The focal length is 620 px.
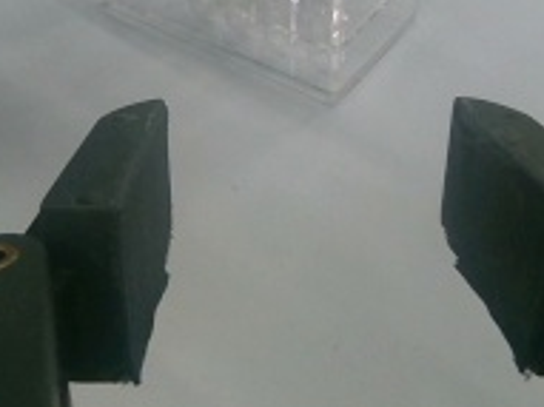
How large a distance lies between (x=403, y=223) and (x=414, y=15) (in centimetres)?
13.4

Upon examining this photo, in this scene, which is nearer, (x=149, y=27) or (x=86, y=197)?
(x=86, y=197)

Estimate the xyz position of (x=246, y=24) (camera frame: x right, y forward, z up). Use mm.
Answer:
(-12, 286, 85)

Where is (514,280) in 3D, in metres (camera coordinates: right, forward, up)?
(0.033, 0.086, -0.010)

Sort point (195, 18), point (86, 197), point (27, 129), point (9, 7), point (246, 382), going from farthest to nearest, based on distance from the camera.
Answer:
point (9, 7) > point (195, 18) > point (27, 129) > point (246, 382) > point (86, 197)

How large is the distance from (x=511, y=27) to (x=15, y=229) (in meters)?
0.257

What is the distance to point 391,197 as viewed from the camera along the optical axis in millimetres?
249

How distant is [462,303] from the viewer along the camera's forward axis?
22.0 centimetres

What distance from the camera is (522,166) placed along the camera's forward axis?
0.083m

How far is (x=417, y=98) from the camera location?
0.284 meters

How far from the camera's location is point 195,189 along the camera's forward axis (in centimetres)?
25.4

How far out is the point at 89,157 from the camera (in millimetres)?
86

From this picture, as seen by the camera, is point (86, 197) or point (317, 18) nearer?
point (86, 197)

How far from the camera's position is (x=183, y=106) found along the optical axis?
285 mm

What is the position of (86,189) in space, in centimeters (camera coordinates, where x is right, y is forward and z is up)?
(-2.3, 7.8, 0.2)

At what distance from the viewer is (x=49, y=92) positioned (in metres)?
0.293

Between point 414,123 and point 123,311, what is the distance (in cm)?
21.7

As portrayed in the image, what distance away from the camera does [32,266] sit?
7.0 cm

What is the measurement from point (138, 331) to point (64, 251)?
0.015m

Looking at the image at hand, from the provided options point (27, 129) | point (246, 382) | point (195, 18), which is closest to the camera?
point (246, 382)

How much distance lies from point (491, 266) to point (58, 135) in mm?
227

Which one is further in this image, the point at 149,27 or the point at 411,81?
the point at 149,27
